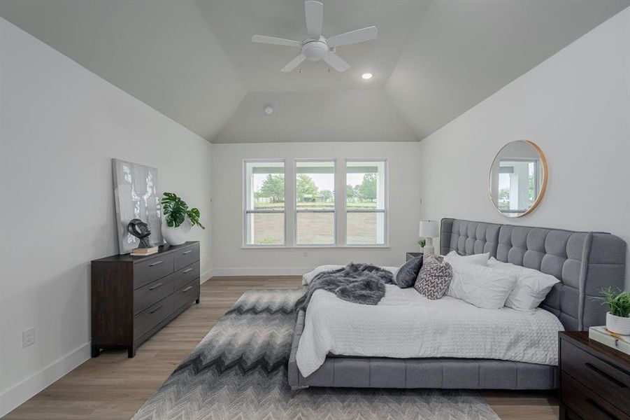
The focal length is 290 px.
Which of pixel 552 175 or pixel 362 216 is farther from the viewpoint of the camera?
pixel 362 216

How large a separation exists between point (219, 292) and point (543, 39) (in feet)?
16.5

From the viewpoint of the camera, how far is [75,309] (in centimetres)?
255

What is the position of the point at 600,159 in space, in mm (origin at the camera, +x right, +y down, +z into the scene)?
(2039, -361, 2066)

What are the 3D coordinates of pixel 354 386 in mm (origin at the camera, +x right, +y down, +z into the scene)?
(286, 1289, 2115)

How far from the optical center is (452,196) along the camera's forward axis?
436cm

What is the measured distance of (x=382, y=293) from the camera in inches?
105

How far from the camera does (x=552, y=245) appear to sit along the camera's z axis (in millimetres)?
2309

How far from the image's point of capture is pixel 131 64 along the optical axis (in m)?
2.95

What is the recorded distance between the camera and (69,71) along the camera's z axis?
251 cm

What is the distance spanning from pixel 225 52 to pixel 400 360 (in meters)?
3.87

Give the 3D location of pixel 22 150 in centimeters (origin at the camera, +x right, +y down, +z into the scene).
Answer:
(-213, -43, 210)

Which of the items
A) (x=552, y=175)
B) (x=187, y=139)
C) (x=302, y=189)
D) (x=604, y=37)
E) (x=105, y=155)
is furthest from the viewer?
(x=302, y=189)

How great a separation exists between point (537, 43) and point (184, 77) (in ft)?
12.2

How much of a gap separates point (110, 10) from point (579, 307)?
13.8 ft

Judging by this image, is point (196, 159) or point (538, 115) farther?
point (196, 159)

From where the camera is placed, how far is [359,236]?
601cm

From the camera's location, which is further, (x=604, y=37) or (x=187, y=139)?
(x=187, y=139)

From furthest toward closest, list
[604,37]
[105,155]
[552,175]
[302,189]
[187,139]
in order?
[302,189], [187,139], [105,155], [552,175], [604,37]

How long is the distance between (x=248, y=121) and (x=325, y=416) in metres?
4.84

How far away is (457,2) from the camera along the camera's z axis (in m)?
2.59

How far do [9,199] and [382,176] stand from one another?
5.35 metres

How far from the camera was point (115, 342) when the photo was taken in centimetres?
271
